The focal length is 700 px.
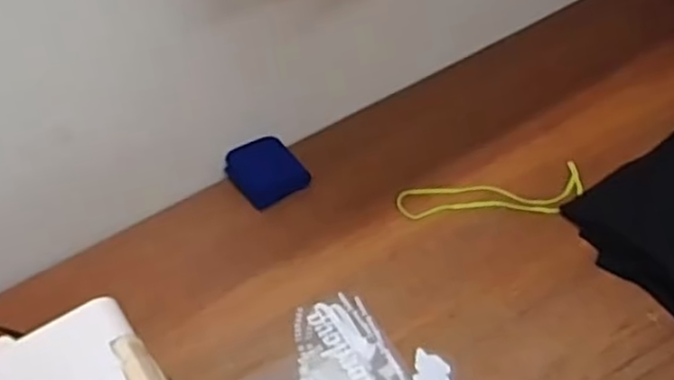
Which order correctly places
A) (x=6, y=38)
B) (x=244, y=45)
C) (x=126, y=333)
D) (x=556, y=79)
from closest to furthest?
(x=126, y=333) → (x=6, y=38) → (x=244, y=45) → (x=556, y=79)

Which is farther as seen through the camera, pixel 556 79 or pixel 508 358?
pixel 556 79

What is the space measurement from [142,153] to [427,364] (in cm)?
56.3

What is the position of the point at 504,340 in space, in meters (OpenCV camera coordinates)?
(0.235, 0.211, 0.979)

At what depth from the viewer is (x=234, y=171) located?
119.3 centimetres

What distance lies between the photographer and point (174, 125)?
3.756ft

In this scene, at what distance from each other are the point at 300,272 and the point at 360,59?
1.398 ft

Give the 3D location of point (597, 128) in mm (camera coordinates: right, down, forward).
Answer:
(476, -111, 1274)

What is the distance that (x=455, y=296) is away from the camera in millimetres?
1033

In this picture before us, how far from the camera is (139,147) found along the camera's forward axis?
1130 mm

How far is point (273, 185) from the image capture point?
1165 mm

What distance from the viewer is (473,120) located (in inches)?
50.74

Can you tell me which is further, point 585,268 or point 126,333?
point 585,268

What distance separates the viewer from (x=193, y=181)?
1196 mm

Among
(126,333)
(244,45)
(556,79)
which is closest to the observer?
(126,333)

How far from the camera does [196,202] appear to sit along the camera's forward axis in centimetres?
119.5

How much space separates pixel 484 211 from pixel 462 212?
0.119ft

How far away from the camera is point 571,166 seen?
118.9cm

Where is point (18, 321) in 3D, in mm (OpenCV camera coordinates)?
(-474, 195, 1037)

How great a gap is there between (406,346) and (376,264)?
15.2cm

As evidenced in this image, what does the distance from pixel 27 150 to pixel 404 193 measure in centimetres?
58.9

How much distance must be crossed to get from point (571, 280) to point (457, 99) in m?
0.441

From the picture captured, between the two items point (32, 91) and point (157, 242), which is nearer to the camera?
point (32, 91)
